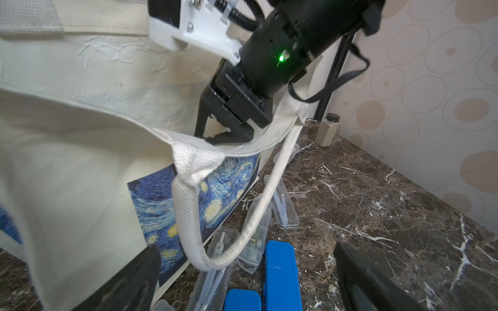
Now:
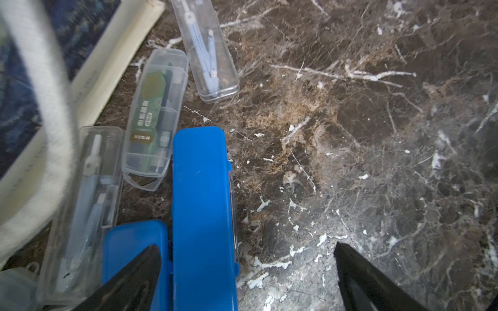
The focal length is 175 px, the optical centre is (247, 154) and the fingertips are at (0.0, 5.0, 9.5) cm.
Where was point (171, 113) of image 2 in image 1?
[264, 230]
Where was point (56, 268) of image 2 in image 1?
[193, 307]
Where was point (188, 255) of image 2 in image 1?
out of view
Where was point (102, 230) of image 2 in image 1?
[223, 290]
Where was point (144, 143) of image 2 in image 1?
[251, 243]
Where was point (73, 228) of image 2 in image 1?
[205, 285]
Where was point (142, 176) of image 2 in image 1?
[244, 262]
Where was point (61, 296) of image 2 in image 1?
out of view
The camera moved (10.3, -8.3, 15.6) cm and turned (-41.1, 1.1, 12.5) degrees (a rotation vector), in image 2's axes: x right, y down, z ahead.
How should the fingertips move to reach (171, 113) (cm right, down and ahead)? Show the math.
Same point in image 1: (264, 230)
Lens distortion: small
Without the rotation = (264, 230) rotated by (41.1, -1.1, -12.5) degrees = (262, 94)
Parallax in x = 262 - 171 = 91 px
Pixels from centre = 262 - 247 = 15 px
Depth = (focal length * move right - pixels from centre * move ahead) / parallax = (175 * 10.3 - 15 * 15.6) / 91 = (1802.5 - 234) / 91 = 1568.5 / 91 = 17.2 cm
Right of the camera ≈ -7.5 cm
Down from the camera ≈ -3.8 cm
Offset = (right, down, depth) - fingertips = (-7.5, -3.8, 17.2) - (0.0, 5.0, 9.5) = (-7.5, -8.8, 7.7) cm
Between the fingers? no
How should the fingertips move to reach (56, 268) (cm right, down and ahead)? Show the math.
Same point in image 1: (193, 307)
Lens distortion: small
Without the rotation = (193, 307) rotated by (41.1, -1.1, -12.5) degrees = (218, 161)
Parallax in x = 218 - 56 = 162 px
Pixels from centre = 218 - 247 = -29 px
Depth = (focal length * move right - pixels from centre * move ahead) / parallax = (175 * 10.3 - (-29) * 15.6) / 162 = (1802.5 - (-452.4)) / 162 = 2254.9 / 162 = 13.9 cm
Right of the camera ≈ -15.3 cm
Down from the camera ≈ 8.5 cm
Offset = (right, down, depth) - fingertips = (-15.3, 8.5, 13.9) - (0.0, 5.0, 9.5) = (-15.3, 3.5, 4.4) cm
Between the fingers? no
